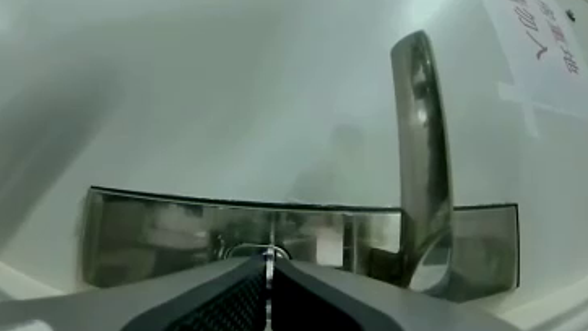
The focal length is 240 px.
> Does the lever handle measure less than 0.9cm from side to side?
nope
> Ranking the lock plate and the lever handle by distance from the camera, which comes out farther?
the lock plate
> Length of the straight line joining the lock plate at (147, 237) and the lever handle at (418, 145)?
16.9cm
